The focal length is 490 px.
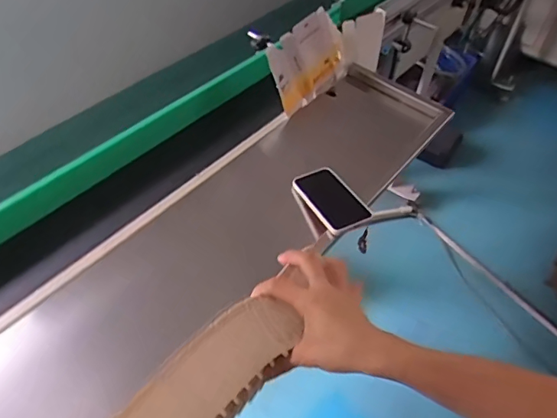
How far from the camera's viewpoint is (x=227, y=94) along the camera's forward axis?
91.6 centimetres

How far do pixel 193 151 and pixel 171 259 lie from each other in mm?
508

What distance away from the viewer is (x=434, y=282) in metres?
1.82

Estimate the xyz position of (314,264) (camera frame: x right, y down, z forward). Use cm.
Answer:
(4.0, 6.2, 54.2)

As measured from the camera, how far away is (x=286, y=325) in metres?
0.52

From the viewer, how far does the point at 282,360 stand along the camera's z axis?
503 mm

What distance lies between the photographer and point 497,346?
1.73 meters

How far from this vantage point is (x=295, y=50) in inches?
38.41

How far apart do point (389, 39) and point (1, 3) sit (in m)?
1.54

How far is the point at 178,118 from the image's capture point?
880mm

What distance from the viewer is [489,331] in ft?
5.73

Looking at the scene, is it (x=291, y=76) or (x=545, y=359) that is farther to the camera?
(x=545, y=359)

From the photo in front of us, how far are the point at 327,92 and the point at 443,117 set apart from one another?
0.836 feet

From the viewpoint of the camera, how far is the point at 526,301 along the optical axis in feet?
5.80

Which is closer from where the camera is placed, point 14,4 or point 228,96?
point 228,96

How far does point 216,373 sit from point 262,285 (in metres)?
0.10

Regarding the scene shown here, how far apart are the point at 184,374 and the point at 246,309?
9.2 cm

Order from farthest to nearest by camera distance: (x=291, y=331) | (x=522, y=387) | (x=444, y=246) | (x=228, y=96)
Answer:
(x=444, y=246)
(x=228, y=96)
(x=291, y=331)
(x=522, y=387)

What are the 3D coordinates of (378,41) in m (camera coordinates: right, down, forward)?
(0.241, -0.404, 1.178)

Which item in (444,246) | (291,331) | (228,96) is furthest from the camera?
(444,246)

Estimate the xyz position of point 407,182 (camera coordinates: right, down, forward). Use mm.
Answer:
(558, -114, 2109)

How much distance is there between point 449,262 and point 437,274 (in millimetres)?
83

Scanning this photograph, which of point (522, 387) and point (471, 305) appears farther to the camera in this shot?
point (471, 305)
